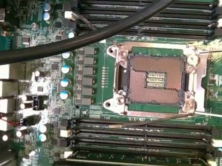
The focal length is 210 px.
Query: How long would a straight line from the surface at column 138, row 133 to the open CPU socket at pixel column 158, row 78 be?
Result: 2.4 inches or so.
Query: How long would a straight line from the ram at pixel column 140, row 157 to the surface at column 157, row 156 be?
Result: 0.7 inches or so.
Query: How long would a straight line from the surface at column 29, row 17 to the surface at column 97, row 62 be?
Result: 3.5 inches or so.
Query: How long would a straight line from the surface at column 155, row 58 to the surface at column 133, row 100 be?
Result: 1.9 inches or so.
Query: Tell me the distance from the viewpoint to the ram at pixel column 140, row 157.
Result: Close to 8.0 inches.
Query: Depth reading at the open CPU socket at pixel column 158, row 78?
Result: 8.4 inches, roughly.
